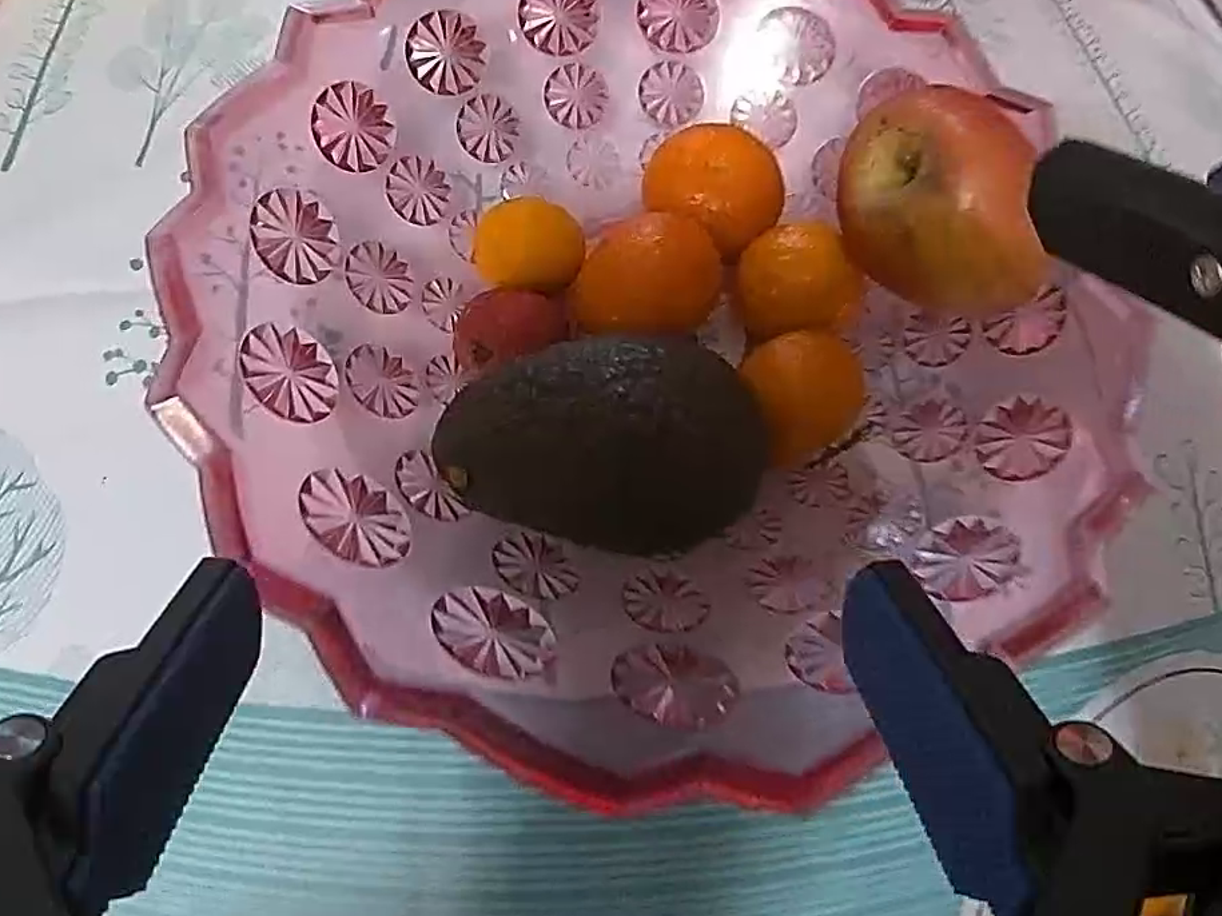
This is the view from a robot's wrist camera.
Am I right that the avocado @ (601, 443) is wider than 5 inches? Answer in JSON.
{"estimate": false}
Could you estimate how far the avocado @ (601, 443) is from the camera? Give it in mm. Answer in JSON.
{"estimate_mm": 189}
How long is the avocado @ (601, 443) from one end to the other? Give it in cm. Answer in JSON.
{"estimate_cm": 8.3}
